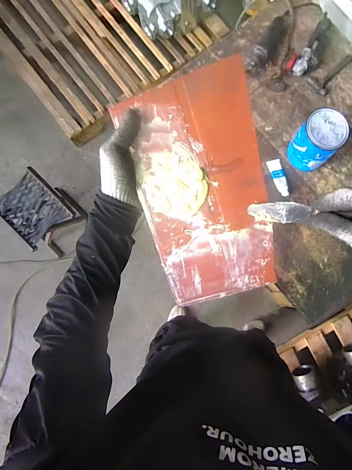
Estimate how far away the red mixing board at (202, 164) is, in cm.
36.5
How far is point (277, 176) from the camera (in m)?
0.995
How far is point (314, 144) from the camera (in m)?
0.890
